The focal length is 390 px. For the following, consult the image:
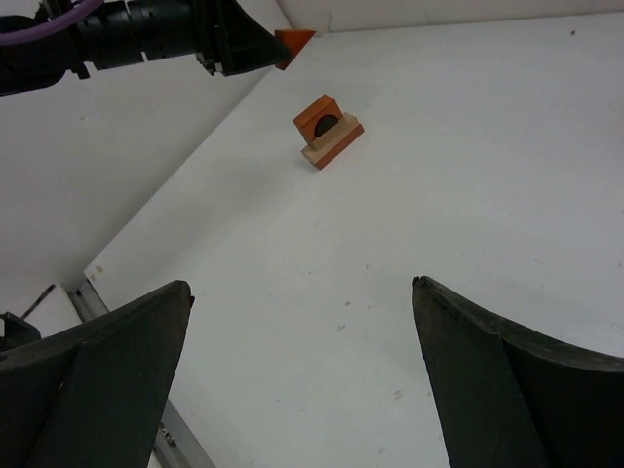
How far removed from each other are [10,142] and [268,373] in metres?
0.573

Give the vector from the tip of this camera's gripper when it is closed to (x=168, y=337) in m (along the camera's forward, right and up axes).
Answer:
(-0.022, -0.043, -0.014)

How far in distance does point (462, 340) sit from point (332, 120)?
477 mm

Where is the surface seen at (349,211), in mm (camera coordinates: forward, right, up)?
(489, 45, 32)

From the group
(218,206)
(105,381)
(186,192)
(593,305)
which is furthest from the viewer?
(186,192)

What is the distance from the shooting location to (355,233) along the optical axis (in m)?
0.463

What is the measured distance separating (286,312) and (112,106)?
1.738 feet

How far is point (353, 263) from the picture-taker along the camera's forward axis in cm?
43.9

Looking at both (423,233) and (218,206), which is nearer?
(423,233)

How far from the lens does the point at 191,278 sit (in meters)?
0.560

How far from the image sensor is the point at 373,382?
349 millimetres

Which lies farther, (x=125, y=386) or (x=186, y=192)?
(x=186, y=192)

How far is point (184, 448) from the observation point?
1.319 ft

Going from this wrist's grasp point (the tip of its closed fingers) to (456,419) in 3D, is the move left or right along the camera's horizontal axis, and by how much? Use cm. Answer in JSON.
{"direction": "right", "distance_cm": 4.4}

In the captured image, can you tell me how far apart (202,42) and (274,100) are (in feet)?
1.281

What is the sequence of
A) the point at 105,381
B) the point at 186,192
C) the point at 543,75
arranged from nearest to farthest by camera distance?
the point at 105,381 → the point at 543,75 → the point at 186,192

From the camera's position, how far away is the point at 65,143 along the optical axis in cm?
66.6

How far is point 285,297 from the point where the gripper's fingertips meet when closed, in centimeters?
31.3

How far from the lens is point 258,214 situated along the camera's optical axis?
0.572 m

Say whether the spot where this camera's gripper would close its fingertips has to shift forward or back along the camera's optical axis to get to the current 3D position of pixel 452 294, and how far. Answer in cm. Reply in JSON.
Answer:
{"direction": "back", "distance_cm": 3.0}

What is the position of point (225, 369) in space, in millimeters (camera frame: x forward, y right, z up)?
(436, -100, -150)

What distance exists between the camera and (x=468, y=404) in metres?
0.095

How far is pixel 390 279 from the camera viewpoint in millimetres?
404

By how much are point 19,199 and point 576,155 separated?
2.660 feet

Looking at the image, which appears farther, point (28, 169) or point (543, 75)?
point (28, 169)

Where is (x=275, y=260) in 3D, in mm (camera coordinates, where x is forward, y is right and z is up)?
(499, -50, -31)

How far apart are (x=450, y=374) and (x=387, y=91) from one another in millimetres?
566
